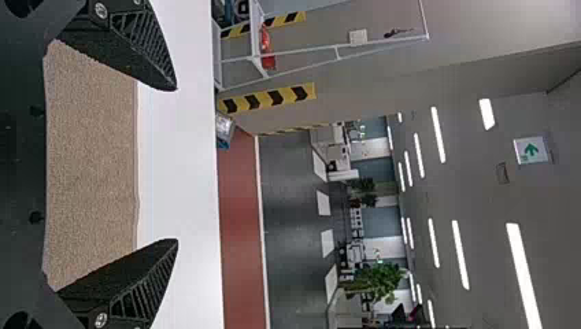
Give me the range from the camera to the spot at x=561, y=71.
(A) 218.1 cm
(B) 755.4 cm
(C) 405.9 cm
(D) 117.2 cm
(A)
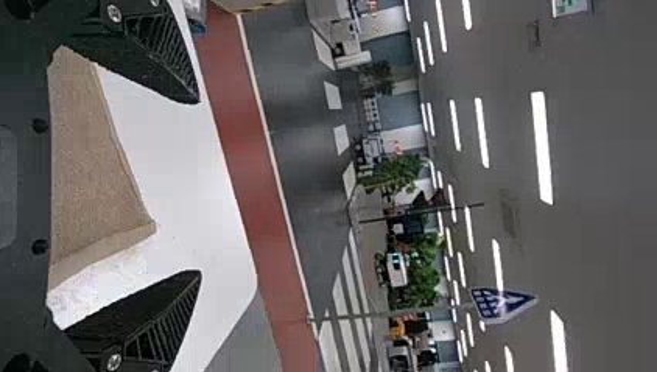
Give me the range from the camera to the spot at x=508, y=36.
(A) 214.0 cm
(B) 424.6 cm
(B)
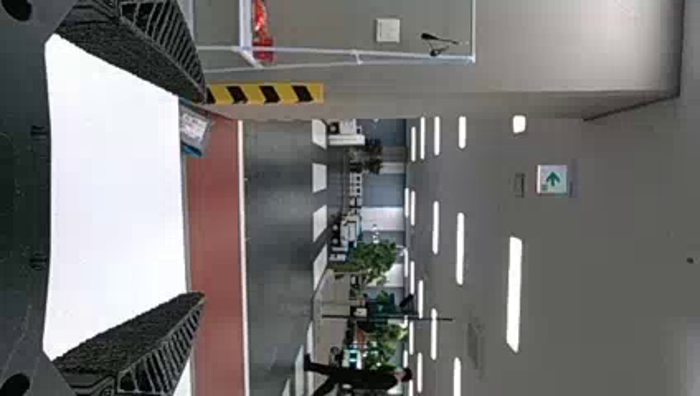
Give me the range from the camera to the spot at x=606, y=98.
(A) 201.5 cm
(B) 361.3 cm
(A)
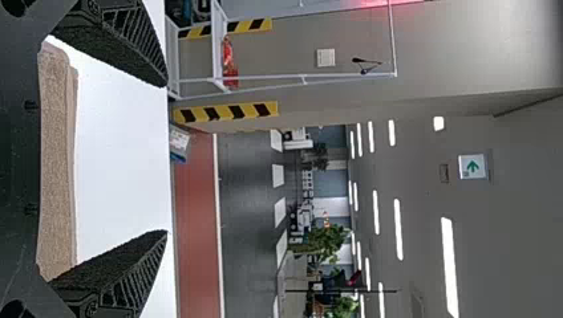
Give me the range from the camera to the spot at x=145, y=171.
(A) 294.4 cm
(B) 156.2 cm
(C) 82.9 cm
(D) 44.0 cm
(D)
